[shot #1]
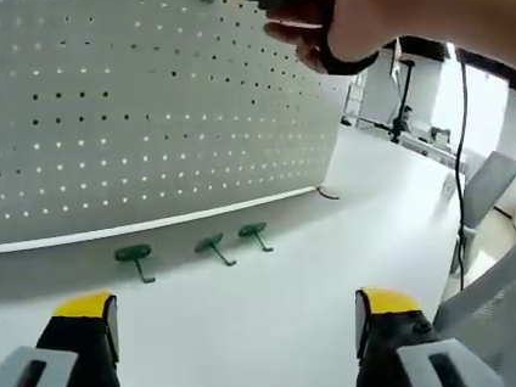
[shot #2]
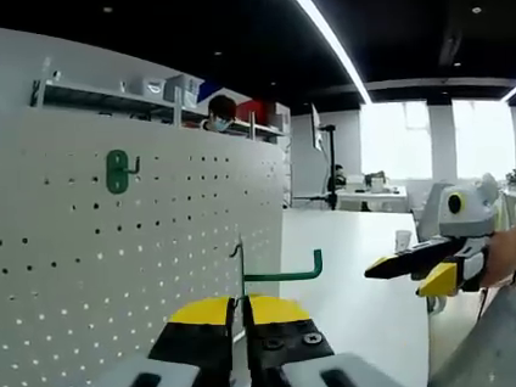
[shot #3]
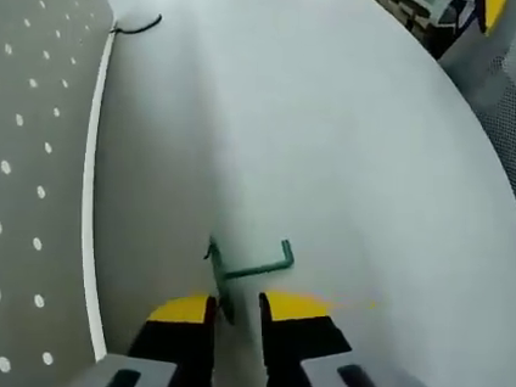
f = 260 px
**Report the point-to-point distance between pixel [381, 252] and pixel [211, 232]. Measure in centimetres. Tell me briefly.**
Looks like 10.0 centimeters.

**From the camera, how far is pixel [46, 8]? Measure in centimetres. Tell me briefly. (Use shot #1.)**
Pixel [46, 8] sits about 12.6 centimeters away.

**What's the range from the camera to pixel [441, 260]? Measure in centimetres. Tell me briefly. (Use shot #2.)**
That's 25.5 centimeters.

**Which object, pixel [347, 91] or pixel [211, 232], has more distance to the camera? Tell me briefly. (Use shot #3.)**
Pixel [347, 91] is more distant.

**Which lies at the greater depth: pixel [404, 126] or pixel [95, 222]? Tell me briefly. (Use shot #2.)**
Pixel [404, 126] lies farther out.

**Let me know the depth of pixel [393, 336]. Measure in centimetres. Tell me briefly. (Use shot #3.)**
Its depth is about 11.9 centimeters.

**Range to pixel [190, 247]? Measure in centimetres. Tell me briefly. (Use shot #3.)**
Close to 13.5 centimeters.

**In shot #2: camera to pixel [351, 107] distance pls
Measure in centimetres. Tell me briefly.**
519.5 centimeters.

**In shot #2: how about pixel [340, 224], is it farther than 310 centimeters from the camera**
no

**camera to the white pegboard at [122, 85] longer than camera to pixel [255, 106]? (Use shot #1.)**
no

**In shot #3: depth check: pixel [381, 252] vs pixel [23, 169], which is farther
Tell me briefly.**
Pixel [381, 252] is further away.

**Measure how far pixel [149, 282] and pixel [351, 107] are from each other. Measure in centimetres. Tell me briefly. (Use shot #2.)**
Straight line: 573.9 centimeters.

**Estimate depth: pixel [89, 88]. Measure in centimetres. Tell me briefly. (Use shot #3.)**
That's 15.5 centimeters.

